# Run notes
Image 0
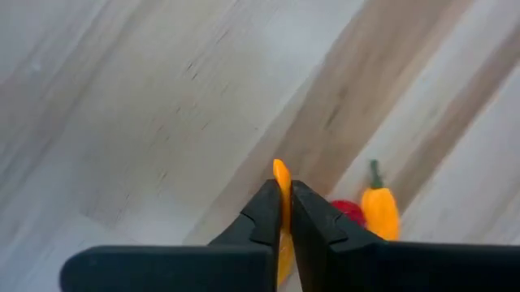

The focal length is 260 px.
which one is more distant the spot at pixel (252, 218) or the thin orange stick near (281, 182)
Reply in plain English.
Of the spot at pixel (252, 218) and the thin orange stick near (281, 182), the camera is farther from the thin orange stick near (281, 182).
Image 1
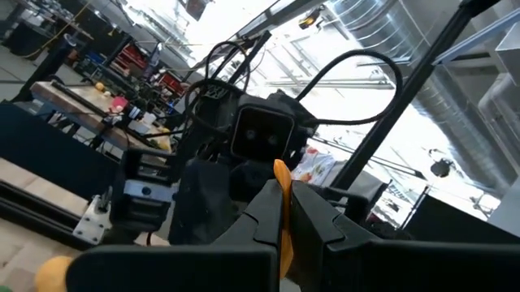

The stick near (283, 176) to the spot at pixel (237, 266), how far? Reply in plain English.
Taking depth into account, the stick near (283, 176) and the spot at pixel (237, 266) are 7.0 cm apart.
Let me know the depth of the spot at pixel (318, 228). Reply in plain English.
The distance between the lens and the spot at pixel (318, 228) is 6.5 cm.
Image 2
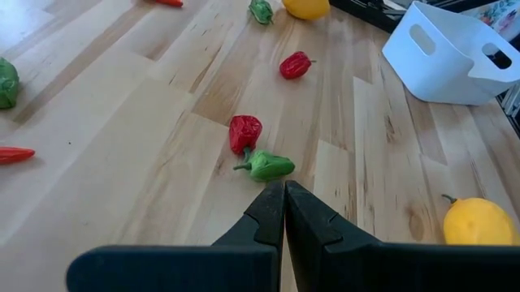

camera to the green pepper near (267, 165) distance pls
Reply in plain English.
In camera coordinates, the green pepper near (267, 165) has a depth of 20.6 cm.
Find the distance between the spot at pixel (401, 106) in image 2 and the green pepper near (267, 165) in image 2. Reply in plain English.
Measured point to point, the spot at pixel (401, 106) in image 2 and the green pepper near (267, 165) in image 2 are 26.1 cm apart.
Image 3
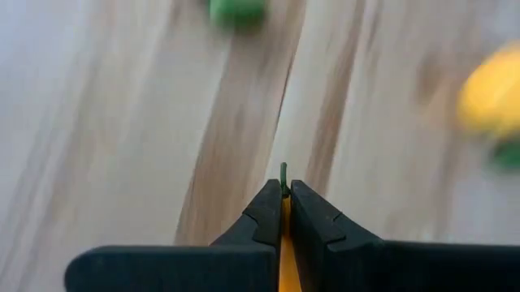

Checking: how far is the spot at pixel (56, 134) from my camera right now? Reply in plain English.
The camera is separated from the spot at pixel (56, 134) by 14.8 cm.
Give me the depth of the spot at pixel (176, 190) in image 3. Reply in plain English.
The spot at pixel (176, 190) in image 3 sits 15.8 cm from the camera.
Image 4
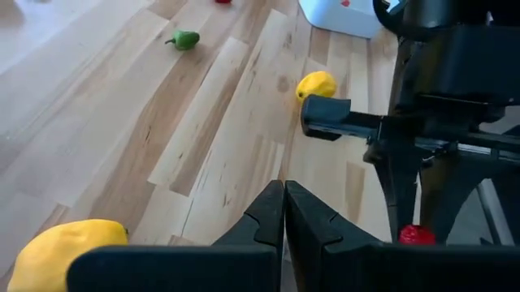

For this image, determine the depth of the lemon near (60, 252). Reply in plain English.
The lemon near (60, 252) appears at a camera distance of 17.3 cm.
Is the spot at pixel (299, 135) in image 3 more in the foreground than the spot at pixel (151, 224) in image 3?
No.
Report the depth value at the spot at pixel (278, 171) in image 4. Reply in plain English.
The spot at pixel (278, 171) in image 4 is at a depth of 32.4 cm.
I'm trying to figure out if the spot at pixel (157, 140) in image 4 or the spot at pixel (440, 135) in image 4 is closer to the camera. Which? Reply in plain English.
Comparing the spot at pixel (157, 140) in image 4 with the spot at pixel (440, 135) in image 4, the nearer to the camera is the spot at pixel (440, 135) in image 4.
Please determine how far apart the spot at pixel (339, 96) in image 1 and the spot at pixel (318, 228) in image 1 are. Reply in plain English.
The Euclidean distance from the spot at pixel (339, 96) in image 1 to the spot at pixel (318, 228) in image 1 measures 442.4 cm.
